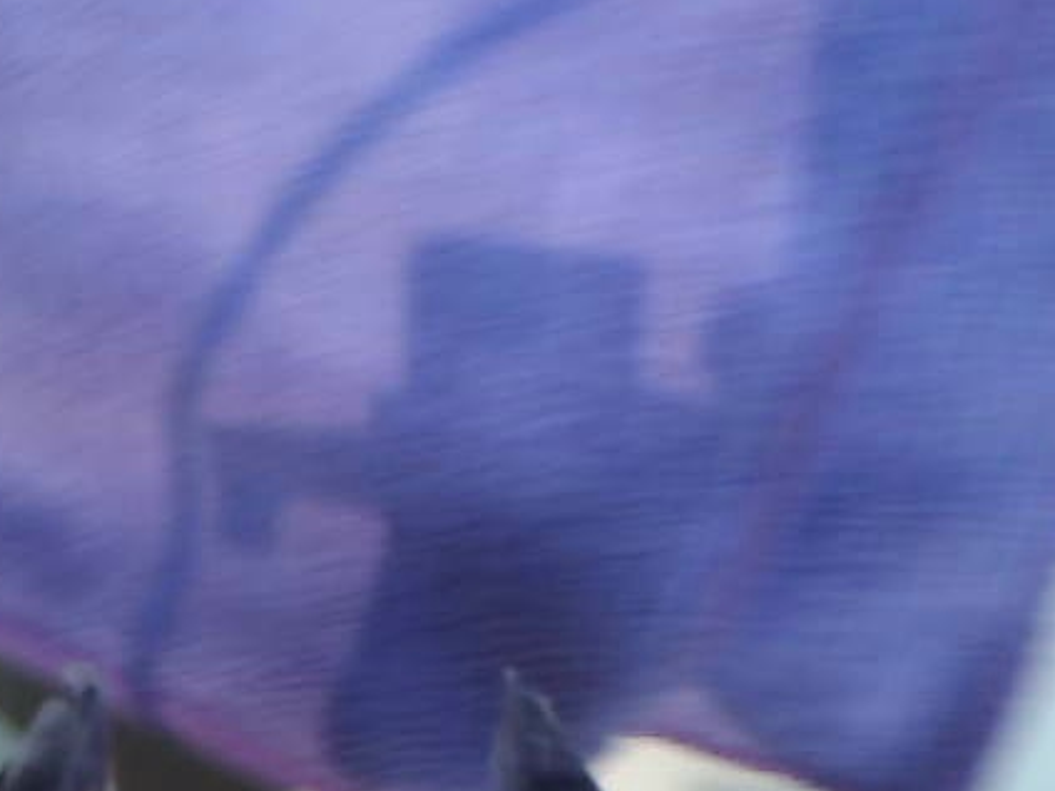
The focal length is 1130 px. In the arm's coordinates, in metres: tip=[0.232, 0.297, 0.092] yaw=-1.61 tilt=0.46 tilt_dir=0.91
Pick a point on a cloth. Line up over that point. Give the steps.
Cloth: pixel (476, 155)
Where the gripper would land: (498, 446)
Offset right in the picture ≈ -0.004 m
Offset up in the picture ≈ 0.036 m
Picture right, in the arm's axes = (cos(yaw), sin(yaw)) = (cos(-1.61), sin(-1.61)) = (-0.039, -0.999)
Picture up, in the arm's axes = (-sin(yaw), cos(yaw)) = (0.999, -0.039)
Move = offset right × picture right + offset up × picture up = -0.004 × (-0.039, -0.999) + 0.036 × (0.999, -0.039) = (0.036, 0.003) m
New position = tip + move = (0.232, 0.297) + (0.036, 0.003) = (0.268, 0.300) m
Distance to move = √(0.036² + 0.003²) = 0.036 m
Lined up to begin with (within 0.02 m)? 0.036 ≥ 0.02, so no
